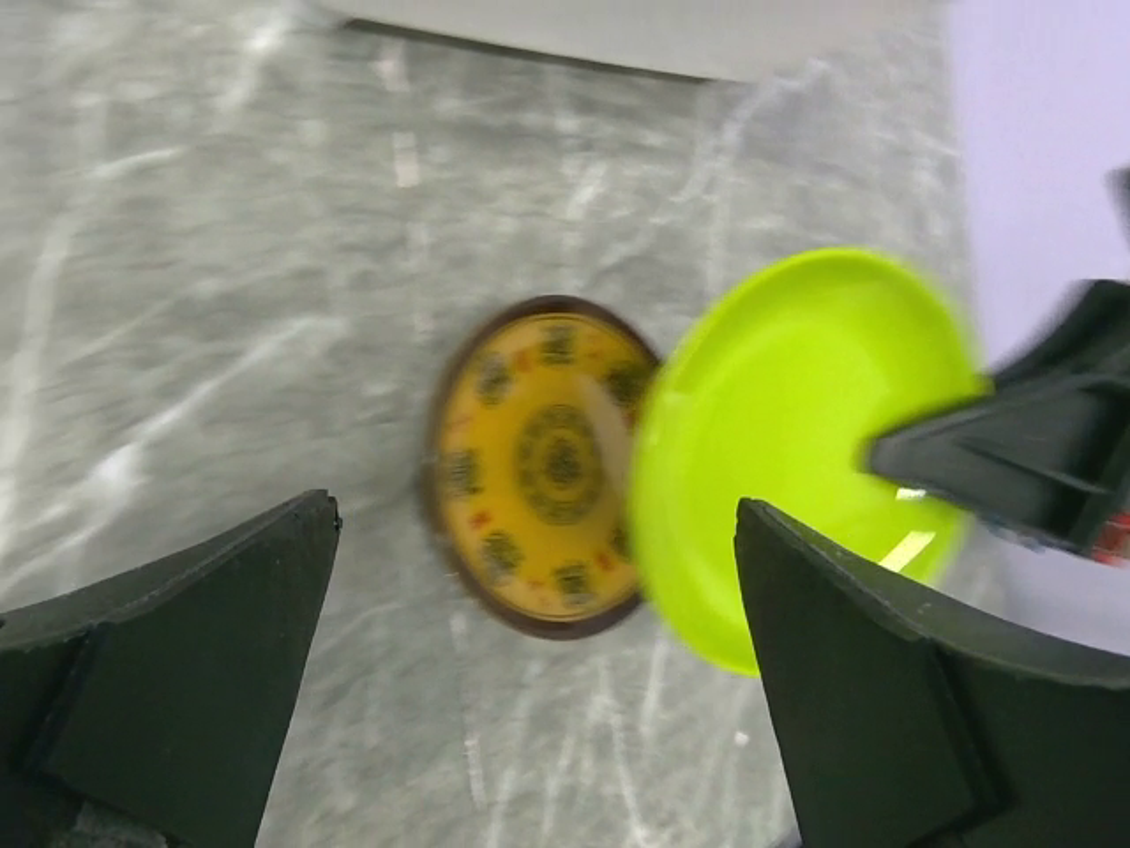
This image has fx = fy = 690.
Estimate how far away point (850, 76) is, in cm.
53.6
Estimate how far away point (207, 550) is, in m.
0.107
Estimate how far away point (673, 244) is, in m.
0.387
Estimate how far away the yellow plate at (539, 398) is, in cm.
29.7
